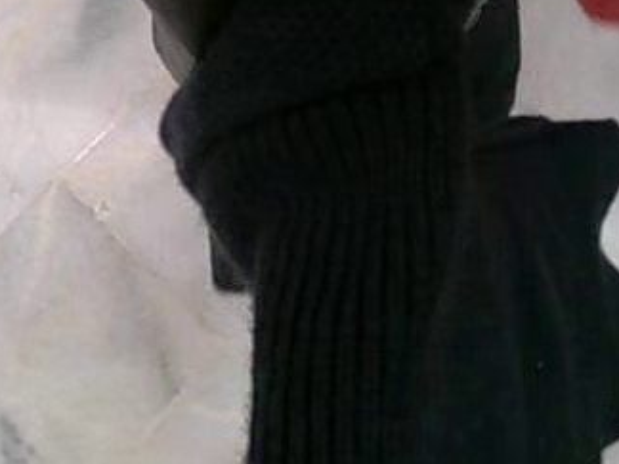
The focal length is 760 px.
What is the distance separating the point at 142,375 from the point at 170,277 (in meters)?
0.095

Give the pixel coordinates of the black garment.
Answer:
(384, 277)

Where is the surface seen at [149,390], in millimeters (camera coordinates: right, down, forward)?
(-151, 148, 714)

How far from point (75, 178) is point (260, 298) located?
2.357ft

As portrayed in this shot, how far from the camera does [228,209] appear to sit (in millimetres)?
60

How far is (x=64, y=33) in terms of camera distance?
2.494 feet

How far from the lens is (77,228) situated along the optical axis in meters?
0.730

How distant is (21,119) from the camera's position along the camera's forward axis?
2.448ft

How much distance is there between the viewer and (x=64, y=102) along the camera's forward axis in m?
0.749

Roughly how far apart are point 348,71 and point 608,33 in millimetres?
763

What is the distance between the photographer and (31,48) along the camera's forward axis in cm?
75.8

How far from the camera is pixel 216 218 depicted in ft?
0.205

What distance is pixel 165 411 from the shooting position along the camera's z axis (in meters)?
0.712

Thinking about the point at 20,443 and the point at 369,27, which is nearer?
the point at 369,27

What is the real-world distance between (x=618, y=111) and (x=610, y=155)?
0.575m

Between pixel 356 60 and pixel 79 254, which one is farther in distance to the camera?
pixel 79 254

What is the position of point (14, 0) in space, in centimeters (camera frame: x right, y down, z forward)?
(-31.3, -24.5, 76.6)

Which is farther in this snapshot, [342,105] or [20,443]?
[20,443]
